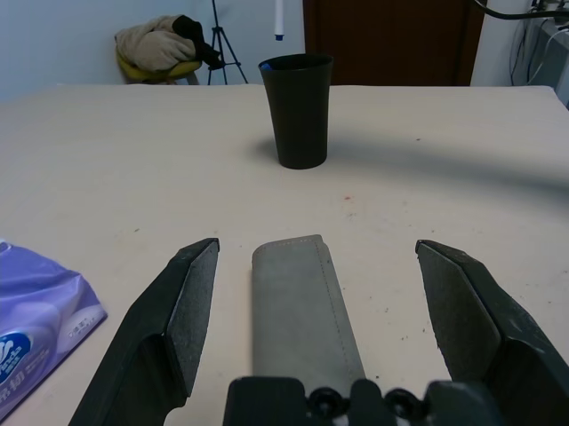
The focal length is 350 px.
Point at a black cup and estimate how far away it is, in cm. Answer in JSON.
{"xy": [295, 79], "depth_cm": 34.3}
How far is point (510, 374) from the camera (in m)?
0.072
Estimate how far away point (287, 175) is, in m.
0.402
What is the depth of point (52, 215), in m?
0.379
